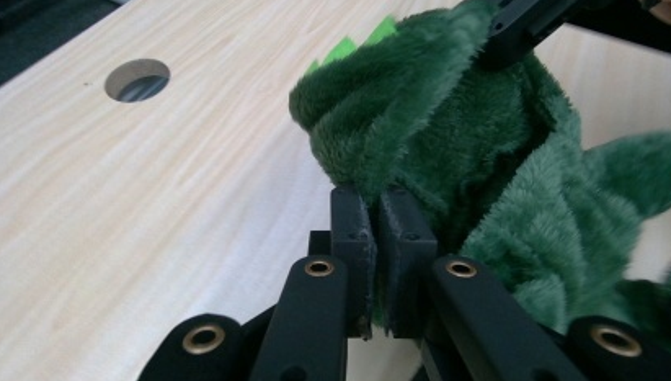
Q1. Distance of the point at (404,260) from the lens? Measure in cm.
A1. 7.8

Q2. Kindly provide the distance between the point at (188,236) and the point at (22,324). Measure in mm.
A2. 92

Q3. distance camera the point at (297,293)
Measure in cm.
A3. 6.4

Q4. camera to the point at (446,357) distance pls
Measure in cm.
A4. 7.0

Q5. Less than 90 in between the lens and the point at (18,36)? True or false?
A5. True.

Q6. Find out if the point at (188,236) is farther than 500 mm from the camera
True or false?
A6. False.

